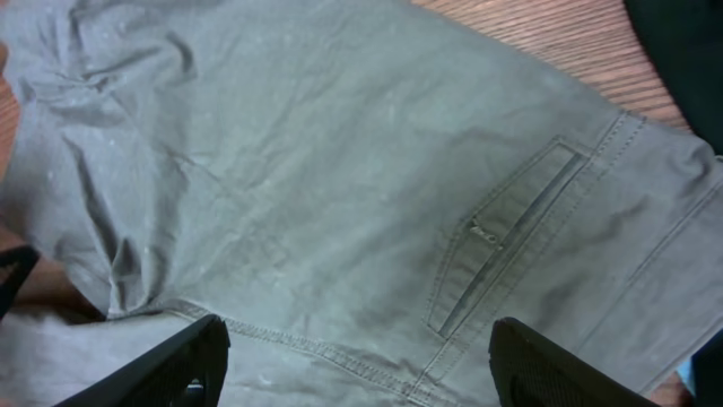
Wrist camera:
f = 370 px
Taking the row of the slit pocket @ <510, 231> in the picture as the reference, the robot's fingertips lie below it.
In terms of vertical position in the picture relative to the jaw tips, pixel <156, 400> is further down.
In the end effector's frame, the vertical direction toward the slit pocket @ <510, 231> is down.
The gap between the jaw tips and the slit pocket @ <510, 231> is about 15.0 cm.
